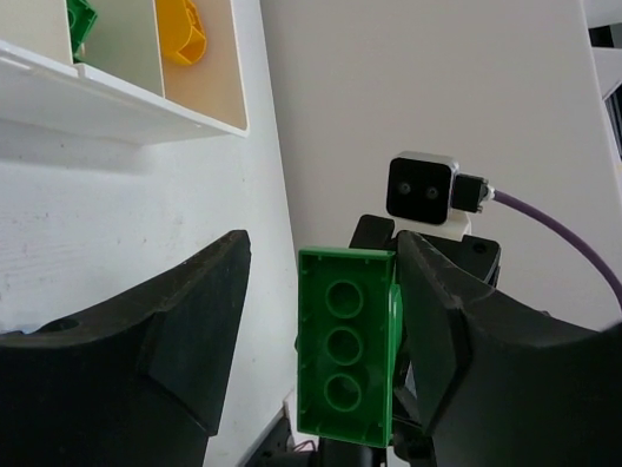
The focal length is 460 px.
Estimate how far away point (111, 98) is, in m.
0.246
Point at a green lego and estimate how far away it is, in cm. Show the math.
Location: (349, 293)
Endpoints: (346, 440), (351, 248)
Size in pixels = √((351 − 346)² + (440 − 248)²) = 192 px
True size ≈ 6.4 cm
Depth = focal length × true size / size in pixels = 460 × 6.4 / 192 = 15.3 cm
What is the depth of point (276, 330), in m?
0.637
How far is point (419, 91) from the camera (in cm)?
79.7
